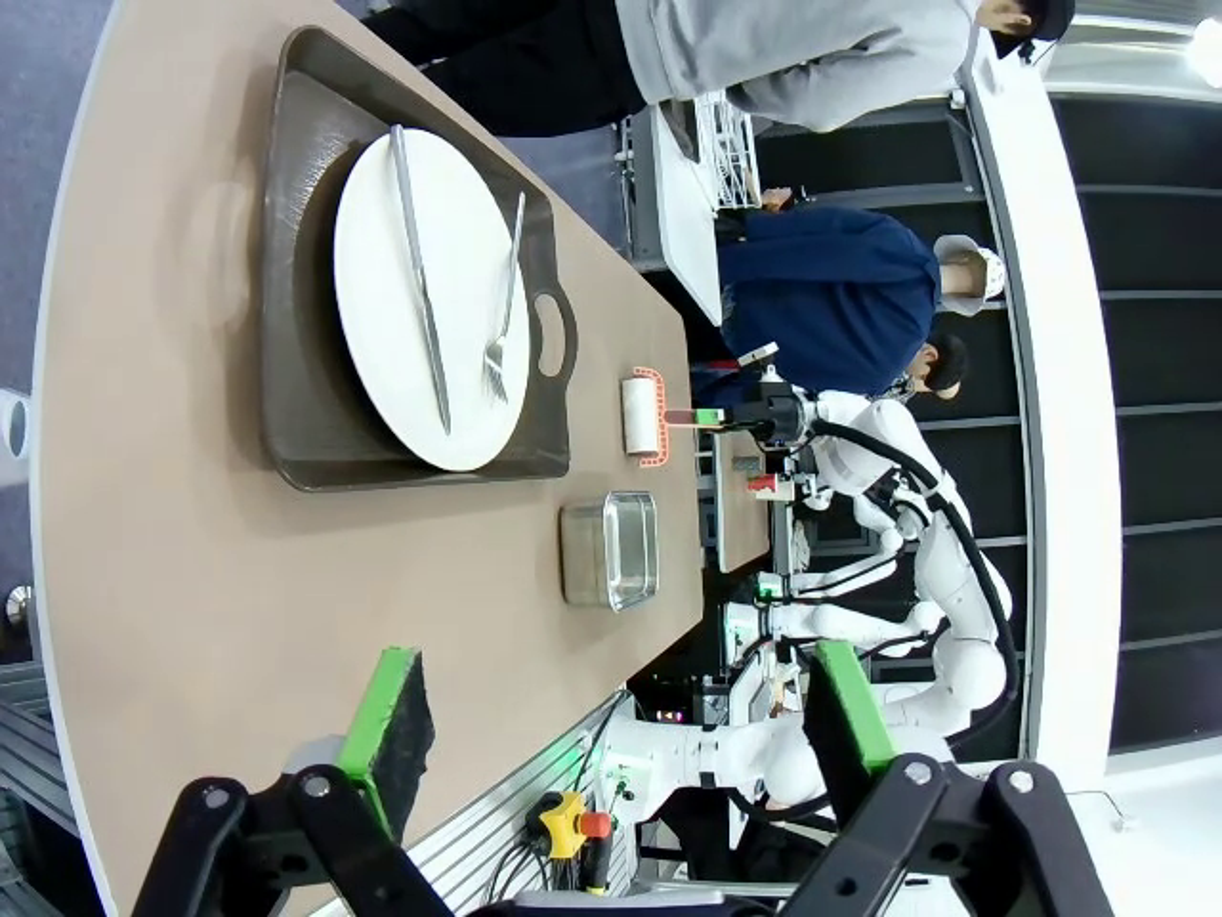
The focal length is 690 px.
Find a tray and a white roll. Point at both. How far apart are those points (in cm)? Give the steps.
Tray: at (329, 440), depth ≈ 39.6 cm
White roll: at (642, 440), depth ≈ 90.8 cm
Difference in the image plane ≈ 21.4 cm
Depth difference = 90.8 − 39.6 = 51.2 cm
Straight-line distance = √(difference in the image plane² + depth difference²) = √(21.4² + 51.2²) = 55.5 cm
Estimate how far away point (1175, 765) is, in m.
2.957
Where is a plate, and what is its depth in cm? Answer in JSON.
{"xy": [464, 234], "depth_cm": 52.9}
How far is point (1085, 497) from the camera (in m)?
3.391
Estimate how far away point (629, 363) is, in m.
0.980
